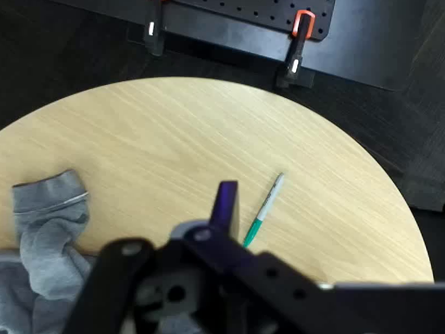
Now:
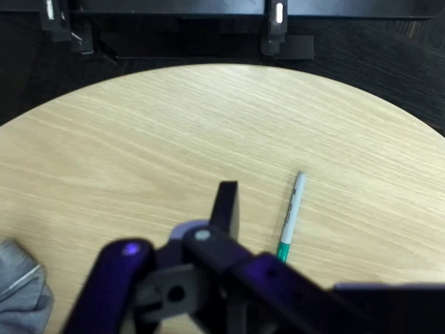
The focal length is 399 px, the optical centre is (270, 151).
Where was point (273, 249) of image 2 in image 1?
[250, 223]
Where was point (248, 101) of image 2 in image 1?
[257, 115]
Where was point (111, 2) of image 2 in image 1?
[185, 28]
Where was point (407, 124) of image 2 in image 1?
[363, 159]
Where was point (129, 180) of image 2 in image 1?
[163, 149]
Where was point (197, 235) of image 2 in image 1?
on the gripper
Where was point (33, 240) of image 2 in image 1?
[86, 174]
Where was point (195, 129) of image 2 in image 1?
[217, 125]
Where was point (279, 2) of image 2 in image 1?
[296, 59]
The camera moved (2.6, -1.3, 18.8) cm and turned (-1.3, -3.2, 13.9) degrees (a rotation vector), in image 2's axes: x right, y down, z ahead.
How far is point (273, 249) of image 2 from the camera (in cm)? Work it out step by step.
Same point in image 1: (250, 223)
Lens distortion: small
Corrected for the turn = (250, 223) rotated by (1.3, 3.2, -13.9) degrees = (289, 214)
Shift in y = 214 − 249 = -35 px
Pixels from centre = 214 − 151 = 63 px
Depth = (focal length × move down − pixels from centre × move ahead) ÷ shift = (399 × (-1.3) − 63 × 18.8) ÷ (-35) = (-518.7 − 1184.4) ÷ (-35) = -1703.1 ÷ (-35) = 48.7 cm
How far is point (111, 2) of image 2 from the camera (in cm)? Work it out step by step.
Same point in image 1: (185, 28)
Lens distortion: small
Corrected for the turn = (185, 28) rotated by (1.3, 3.2, -13.9) degrees = (179, 41)
Shift in x = 179 − 111 = 68 px
Pixels from centre = 179 − 270 = -91 px
Depth = (focal length × move right − pixels from centre × move ahead) ÷ shift = (399 × 2.6 − (-91) × 18.8) ÷ 68 = (1037.4 − (-1710.8)) ÷ 68 = 2748.2 ÷ 68 = 40.4 cm
